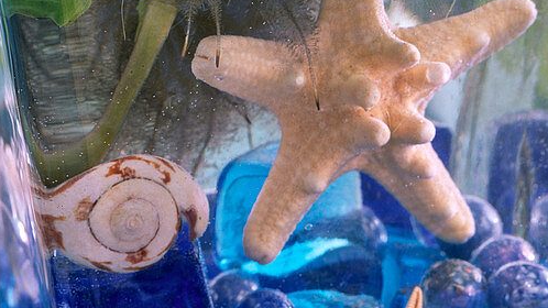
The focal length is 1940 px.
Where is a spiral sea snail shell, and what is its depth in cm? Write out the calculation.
Location: (121, 212)
Endpoints: (39, 226), (206, 199)
Size in the image = sqrt((206 - 39)^2 + (226 - 199)^2) = 169 px
True size: about 4.6 cm
Depth = focal length * true size / size in the image = 1940 * 4.6 / 169 = 52.8 cm
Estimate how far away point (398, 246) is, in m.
0.56
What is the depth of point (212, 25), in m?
0.51
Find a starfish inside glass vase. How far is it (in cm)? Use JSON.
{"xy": [355, 94], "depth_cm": 52.1}
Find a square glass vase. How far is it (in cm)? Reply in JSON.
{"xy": [288, 113], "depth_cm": 52.3}
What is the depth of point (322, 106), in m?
0.52
